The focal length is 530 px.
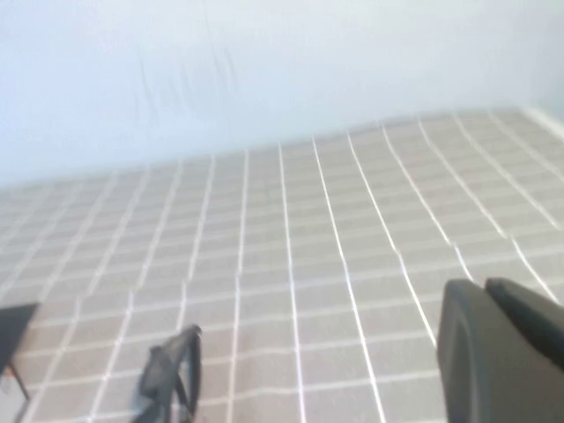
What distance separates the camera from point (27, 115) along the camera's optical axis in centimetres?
76.1

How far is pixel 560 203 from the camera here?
53.0 cm

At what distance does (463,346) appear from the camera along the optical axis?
4.10 inches

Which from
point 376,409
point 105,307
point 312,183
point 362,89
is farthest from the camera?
point 362,89

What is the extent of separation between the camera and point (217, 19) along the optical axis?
0.703 metres

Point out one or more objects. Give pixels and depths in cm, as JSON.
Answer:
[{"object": "case", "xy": [13, 329], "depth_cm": 40.9}, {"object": "pale wall", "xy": [265, 62], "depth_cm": 73.5}]

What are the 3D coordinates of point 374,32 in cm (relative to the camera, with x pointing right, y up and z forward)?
(12.6, 25.7, 72.3)

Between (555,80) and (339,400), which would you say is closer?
(339,400)

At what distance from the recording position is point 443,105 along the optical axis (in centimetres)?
78.2

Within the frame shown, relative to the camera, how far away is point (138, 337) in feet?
1.447

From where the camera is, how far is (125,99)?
752mm

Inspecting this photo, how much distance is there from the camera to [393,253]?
49.6cm

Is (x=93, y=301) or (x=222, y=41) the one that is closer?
(x=93, y=301)

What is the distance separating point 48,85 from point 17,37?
0.069 metres

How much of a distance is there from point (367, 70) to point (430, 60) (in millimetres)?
88

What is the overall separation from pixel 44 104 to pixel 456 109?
1.923ft

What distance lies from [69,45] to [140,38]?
0.312ft

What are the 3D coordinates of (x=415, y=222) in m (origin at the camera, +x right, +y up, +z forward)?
(0.136, 0.000, 0.540)
